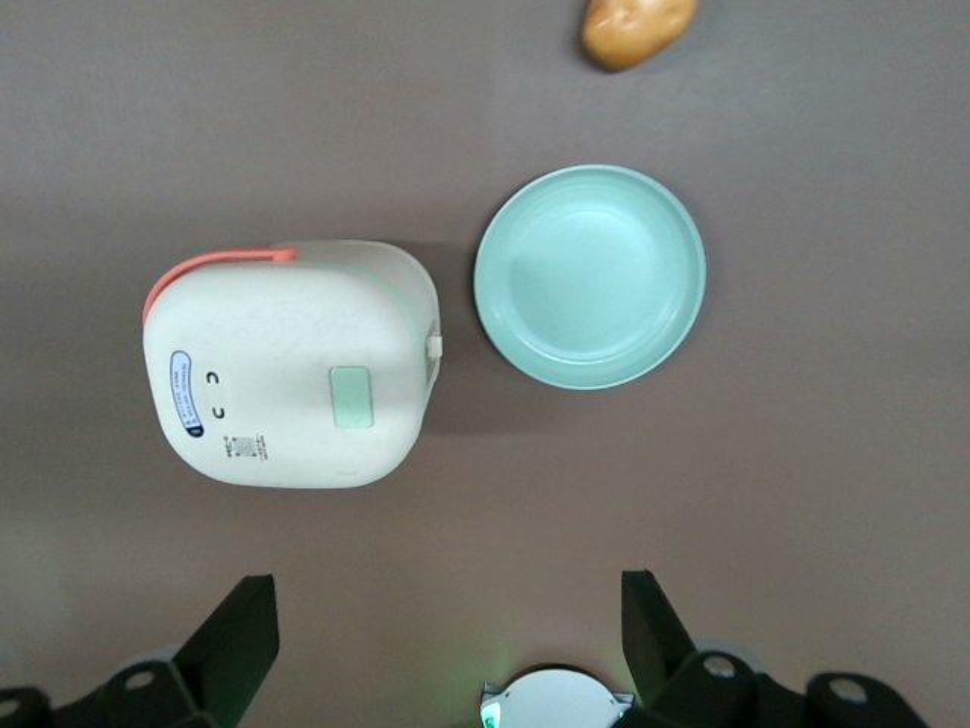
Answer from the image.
**The oval blue-edged label is the goal: which vertical direction on screen gets the potato there?**
down

**Is the oval blue-edged label positioned left of the gripper? True or false?**
true

**In the photo, does the oval blue-edged label lie right or left of the potato?**
left

